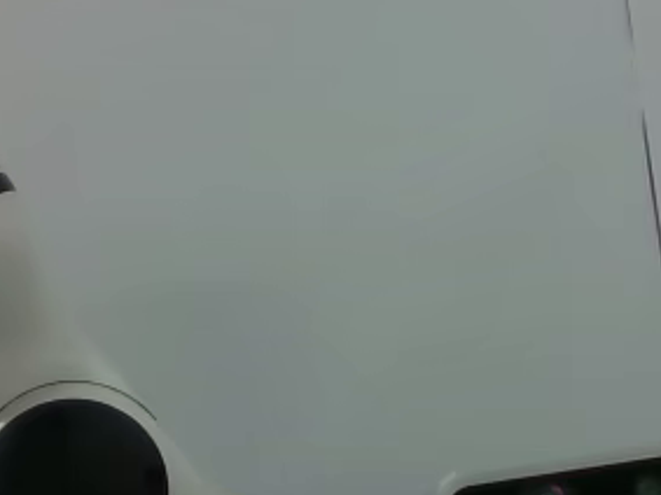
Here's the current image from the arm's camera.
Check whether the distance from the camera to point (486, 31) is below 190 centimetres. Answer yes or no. yes
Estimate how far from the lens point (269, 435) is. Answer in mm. approximately 776 millimetres
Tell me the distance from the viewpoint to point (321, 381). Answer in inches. approximately 30.6 inches
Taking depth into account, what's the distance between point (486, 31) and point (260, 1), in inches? approximately 5.0 inches
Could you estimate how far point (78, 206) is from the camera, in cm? approximately 79.9 centimetres
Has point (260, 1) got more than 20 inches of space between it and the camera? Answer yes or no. yes
